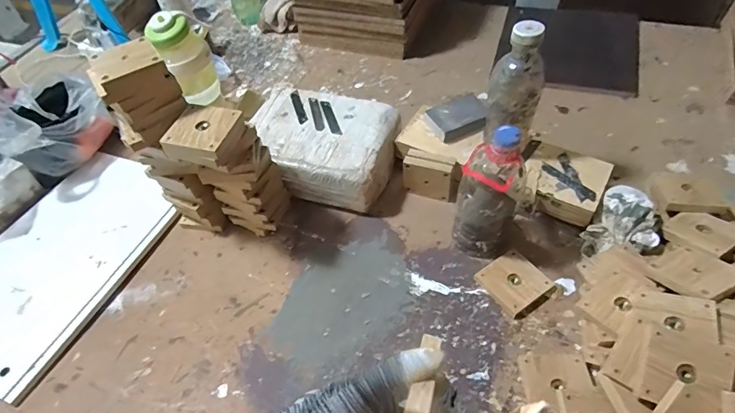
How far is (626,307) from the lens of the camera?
0.57 m

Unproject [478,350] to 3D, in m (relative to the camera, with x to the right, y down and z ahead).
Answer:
(0.155, 0.203, 0.597)

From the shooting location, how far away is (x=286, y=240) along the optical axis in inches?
29.08

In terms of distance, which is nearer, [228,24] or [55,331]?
[55,331]

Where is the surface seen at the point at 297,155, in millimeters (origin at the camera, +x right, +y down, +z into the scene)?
(-121, -88, 725)

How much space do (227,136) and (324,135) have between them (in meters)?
0.23

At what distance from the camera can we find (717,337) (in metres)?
0.52

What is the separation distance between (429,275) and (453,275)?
0.123ft

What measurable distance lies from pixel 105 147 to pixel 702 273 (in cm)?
107.7

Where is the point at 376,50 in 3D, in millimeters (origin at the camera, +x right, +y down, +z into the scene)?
(20, -376, 1031)

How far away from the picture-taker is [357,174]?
0.69m

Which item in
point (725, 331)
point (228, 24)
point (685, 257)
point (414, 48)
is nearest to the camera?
point (725, 331)

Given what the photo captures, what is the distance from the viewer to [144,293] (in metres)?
0.68

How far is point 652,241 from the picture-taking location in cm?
63.6

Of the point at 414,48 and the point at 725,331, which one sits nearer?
the point at 725,331

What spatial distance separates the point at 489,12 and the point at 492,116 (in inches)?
21.68

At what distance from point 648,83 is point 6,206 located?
50.34 inches

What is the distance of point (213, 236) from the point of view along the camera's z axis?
0.75 meters

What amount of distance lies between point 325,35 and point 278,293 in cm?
68.7

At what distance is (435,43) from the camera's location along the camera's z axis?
1.05m

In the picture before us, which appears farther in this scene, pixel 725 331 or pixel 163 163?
pixel 163 163

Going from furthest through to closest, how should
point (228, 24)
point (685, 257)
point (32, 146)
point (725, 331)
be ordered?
point (228, 24) > point (32, 146) > point (685, 257) > point (725, 331)

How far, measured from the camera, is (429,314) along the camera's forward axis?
2.088 feet
